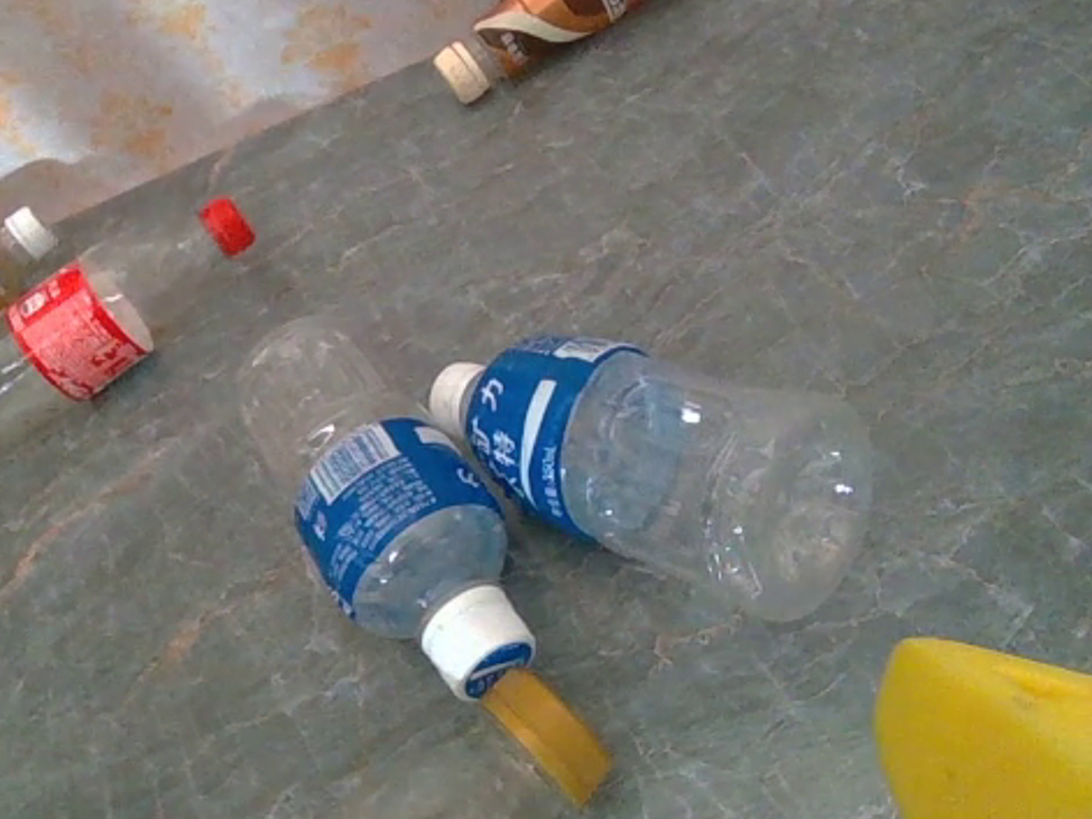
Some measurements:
Width-wise, the gold cap at [548, 731] comes in at 18 millimetres.
The overall length of the gold cap at [548, 731] works out to 40 millimetres.
From the lens, the gold cap at [548, 731] is about 265 millimetres away.
